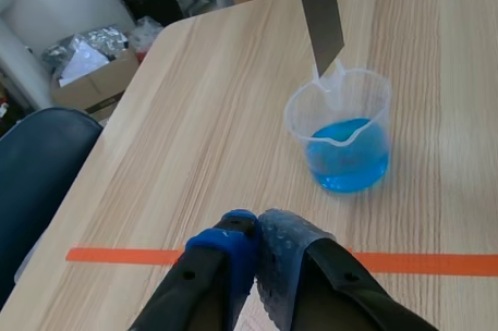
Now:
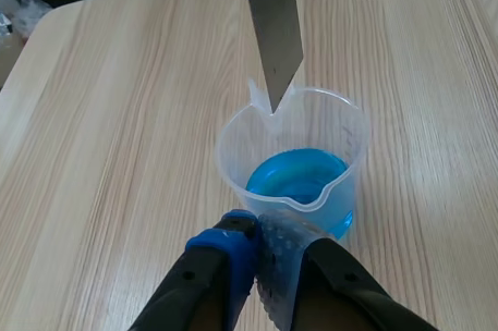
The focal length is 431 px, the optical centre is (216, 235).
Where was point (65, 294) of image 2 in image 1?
[171, 220]
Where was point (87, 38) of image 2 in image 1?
[196, 44]
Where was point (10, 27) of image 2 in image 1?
[126, 44]
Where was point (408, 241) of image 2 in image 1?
[428, 184]
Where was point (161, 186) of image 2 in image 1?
[246, 149]
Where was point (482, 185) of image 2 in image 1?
[494, 145]
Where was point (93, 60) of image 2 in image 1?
[200, 61]
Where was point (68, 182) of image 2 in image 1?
[176, 147]
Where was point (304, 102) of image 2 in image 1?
[351, 79]
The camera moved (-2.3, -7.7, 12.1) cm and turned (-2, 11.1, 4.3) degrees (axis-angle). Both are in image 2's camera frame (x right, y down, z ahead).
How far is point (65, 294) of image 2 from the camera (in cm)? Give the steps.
Same point in image 1: (171, 220)
Lens distortion: small
Corrected for the turn = (171, 220) rotated by (2, -11.1, -4.3) degrees = (82, 211)
Disparity in y = 211 - 294 = -83 px
Pixels from centre = 211 - 235 = -24 px
Depth = (focal length * move down - pixels from centre * move ahead) / disparity = (431 * (-7.7) - (-24) * 12.1) / (-83) = (-3318.7 - (-290.4)) / (-83) = -3028.3 / (-83) = 36.5 cm
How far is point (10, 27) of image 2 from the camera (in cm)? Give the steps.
Same point in image 1: (126, 44)
Lens distortion: small
Corrected for the turn = (126, 44) rotated by (2, -11.1, -4.3) degrees = (15, 23)
Disparity in x = 15 - 10 = 5 px, too small to triangulate
Depth ≈ 196.7 cm
